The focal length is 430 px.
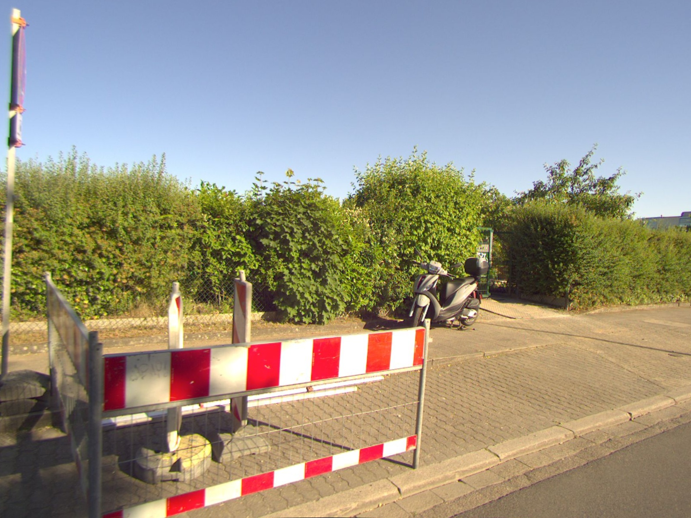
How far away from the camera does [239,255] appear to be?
21.2ft

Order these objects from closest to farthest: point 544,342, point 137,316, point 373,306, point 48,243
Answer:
point 48,243 < point 137,316 < point 544,342 < point 373,306

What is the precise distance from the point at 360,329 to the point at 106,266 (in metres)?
4.01

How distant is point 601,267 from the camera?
11504 millimetres

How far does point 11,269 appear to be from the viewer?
4922 millimetres

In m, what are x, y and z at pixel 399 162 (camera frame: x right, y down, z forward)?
(1.14, -1.98, 9.14)

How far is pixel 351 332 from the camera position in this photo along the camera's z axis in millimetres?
6981

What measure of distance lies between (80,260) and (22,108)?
3251mm

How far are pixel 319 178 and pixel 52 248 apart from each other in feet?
12.6

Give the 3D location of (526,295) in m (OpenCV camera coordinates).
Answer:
(5.07, 1.00, 12.15)

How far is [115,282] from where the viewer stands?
18.8 ft

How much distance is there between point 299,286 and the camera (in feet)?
21.8

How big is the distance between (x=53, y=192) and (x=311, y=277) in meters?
3.71

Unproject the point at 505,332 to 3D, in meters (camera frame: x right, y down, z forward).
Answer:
(2.73, 1.21, 7.42)

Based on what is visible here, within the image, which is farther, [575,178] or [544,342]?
[575,178]

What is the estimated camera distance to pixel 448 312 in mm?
7403

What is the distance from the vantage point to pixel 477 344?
21.1 ft

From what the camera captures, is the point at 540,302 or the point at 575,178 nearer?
the point at 540,302

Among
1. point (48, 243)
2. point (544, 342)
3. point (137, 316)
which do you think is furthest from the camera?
point (544, 342)

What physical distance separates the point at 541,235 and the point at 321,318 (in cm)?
725

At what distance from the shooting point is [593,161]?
45.7 feet

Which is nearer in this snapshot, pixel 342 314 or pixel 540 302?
pixel 342 314

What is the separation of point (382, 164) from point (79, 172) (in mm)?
5500
